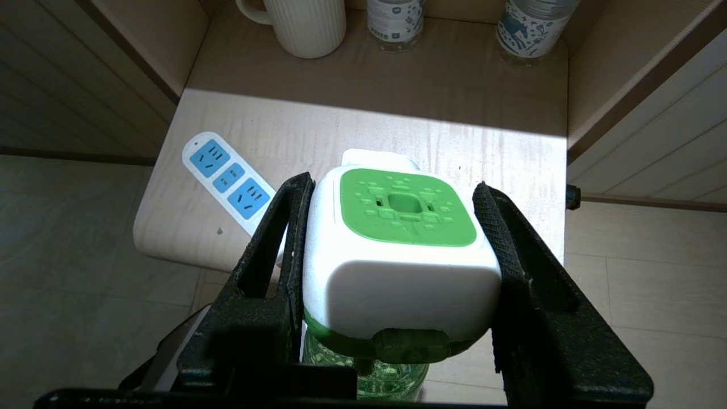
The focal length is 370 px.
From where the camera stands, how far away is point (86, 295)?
1.22 metres

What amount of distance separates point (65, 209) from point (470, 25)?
1.51 metres

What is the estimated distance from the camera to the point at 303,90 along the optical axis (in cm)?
45.8

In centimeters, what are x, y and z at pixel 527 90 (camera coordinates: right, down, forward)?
(19.5, -13.8, 43.6)

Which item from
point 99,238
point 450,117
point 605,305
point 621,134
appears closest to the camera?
point 450,117

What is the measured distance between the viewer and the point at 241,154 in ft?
1.43

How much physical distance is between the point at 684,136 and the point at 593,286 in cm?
52.7

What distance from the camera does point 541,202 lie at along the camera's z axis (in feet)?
1.29

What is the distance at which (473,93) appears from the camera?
440mm

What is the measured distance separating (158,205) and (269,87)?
195 mm

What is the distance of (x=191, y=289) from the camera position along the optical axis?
1.19 meters

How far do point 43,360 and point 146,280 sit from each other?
1.304ft

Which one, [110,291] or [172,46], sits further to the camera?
[110,291]

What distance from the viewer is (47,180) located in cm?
136.4

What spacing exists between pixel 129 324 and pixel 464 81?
1269mm

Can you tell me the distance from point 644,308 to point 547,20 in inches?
43.08

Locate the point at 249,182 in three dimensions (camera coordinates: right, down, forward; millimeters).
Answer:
(-131, -27, 415)

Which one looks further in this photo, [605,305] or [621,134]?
[605,305]

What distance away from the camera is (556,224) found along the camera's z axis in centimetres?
38.4

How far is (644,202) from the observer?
3.771ft

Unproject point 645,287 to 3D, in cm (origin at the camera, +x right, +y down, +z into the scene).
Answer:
(85.5, 24.8, 110.7)

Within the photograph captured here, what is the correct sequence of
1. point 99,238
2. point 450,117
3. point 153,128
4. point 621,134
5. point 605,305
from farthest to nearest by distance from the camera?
point 99,238 > point 605,305 > point 153,128 > point 621,134 > point 450,117

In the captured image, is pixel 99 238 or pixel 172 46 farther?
pixel 99 238
